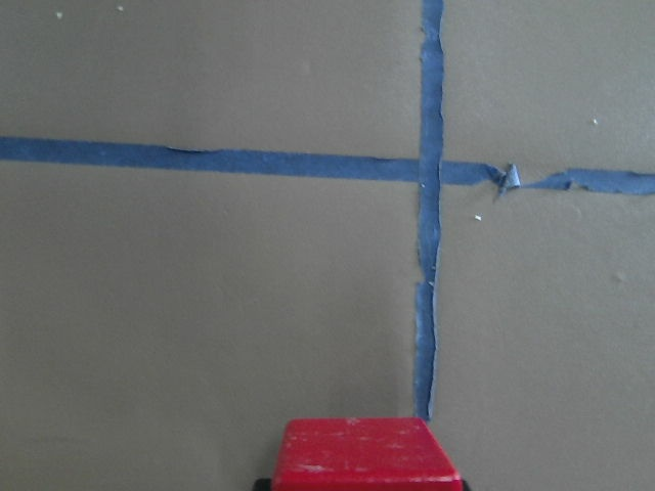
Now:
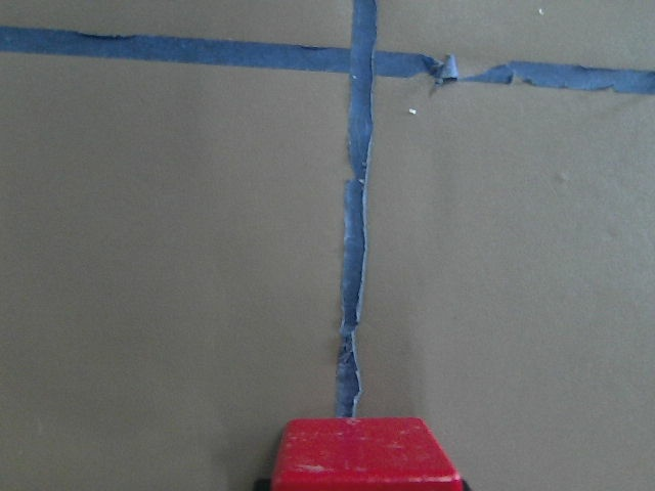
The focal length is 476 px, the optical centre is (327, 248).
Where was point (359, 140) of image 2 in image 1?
[429, 245]
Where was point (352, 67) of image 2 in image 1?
[421, 176]
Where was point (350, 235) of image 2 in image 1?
[421, 335]
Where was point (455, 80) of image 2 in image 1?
[517, 187]
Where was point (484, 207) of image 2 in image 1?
[546, 307]
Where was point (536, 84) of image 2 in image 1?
[593, 190]
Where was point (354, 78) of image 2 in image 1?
[423, 187]
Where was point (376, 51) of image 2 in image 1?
[442, 161]
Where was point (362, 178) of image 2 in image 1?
[432, 281]
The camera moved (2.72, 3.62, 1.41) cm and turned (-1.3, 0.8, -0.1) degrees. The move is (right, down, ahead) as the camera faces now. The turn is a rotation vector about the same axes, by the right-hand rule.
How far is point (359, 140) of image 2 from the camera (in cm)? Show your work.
Match in image 1: (429, 245)
Lens distortion: small
Corrected for the turn = (429, 245) rotated by (1.3, -0.8, 0.1) degrees = (422, 234)
Disparity in y = 234 - 140 = 94 px
Pixels from centre = 234 - 248 = -14 px
Depth = (focal length * move down - pixels from centre * move ahead) / disparity = (476 * 3.62 - (-14) * 1.41) / 94 = (1723.12 - (-19.74)) / 94 = 1742.86 / 94 = 18.5 cm
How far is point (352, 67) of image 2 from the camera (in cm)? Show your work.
Match in image 1: (421, 176)
Lens distortion: small
Corrected for the turn = (421, 176) rotated by (1.3, -0.8, 0.1) degrees = (415, 165)
Disparity in y = 165 - 67 = 98 px
Pixels from centre = 165 - 248 = -83 px
Depth = (focal length * move down - pixels from centre * move ahead) / disparity = (476 * 3.62 - (-83) * 1.41) / 98 = (1723.12 - (-117.03)) / 98 = 1840.15 / 98 = 18.8 cm
